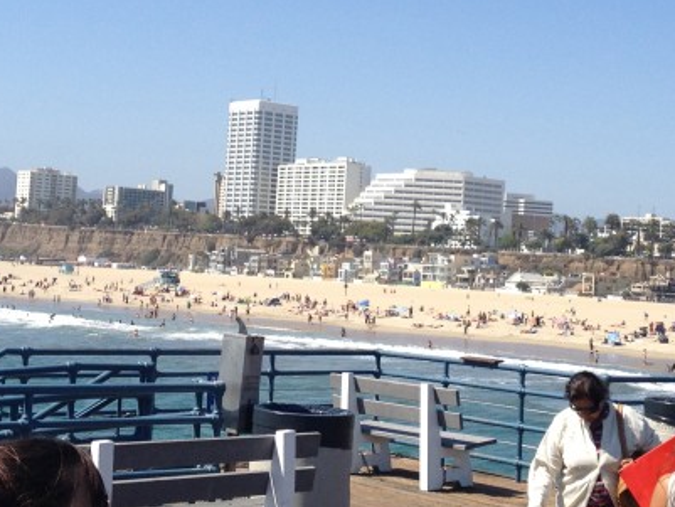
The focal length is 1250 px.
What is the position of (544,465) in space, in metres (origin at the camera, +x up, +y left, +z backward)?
(-0.95, -0.92, -5.56)

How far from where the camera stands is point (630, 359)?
209 ft

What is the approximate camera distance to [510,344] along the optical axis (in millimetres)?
70136

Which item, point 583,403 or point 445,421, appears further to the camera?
point 445,421

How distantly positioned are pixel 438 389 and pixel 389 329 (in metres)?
69.8

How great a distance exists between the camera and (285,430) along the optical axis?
18.0 feet

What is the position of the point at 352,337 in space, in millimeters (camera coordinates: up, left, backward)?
(-4734, -854, -70136)

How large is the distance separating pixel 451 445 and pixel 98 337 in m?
55.2

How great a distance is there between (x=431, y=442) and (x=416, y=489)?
1.33 ft

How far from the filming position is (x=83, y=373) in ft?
34.4

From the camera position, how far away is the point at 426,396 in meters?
9.96

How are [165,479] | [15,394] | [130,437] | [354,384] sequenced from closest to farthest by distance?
[165,479] → [15,394] → [130,437] → [354,384]

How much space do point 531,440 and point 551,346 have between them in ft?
145

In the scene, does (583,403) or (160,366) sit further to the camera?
(160,366)

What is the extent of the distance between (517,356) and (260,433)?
55.4m

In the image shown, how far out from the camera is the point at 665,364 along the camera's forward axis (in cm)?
6114

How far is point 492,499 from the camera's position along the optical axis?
9.64 metres

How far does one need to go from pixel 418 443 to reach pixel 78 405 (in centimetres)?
748

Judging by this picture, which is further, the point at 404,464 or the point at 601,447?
the point at 404,464

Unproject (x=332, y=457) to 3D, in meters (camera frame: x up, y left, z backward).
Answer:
(-0.94, 0.02, -5.75)

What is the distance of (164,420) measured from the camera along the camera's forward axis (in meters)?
7.19

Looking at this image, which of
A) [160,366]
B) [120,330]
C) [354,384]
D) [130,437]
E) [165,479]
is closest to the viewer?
[165,479]

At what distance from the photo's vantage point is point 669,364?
61044mm
